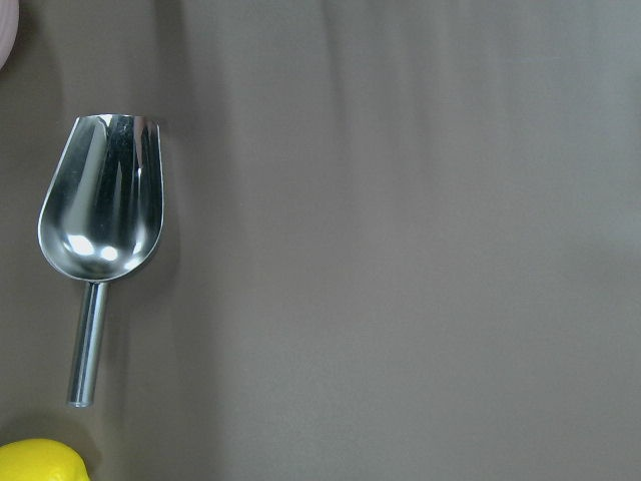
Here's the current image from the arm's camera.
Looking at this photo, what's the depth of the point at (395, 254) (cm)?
41.2
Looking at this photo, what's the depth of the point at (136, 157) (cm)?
39.2
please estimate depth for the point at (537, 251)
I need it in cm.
41.5
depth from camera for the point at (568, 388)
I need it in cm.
41.4
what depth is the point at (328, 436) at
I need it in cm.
41.0
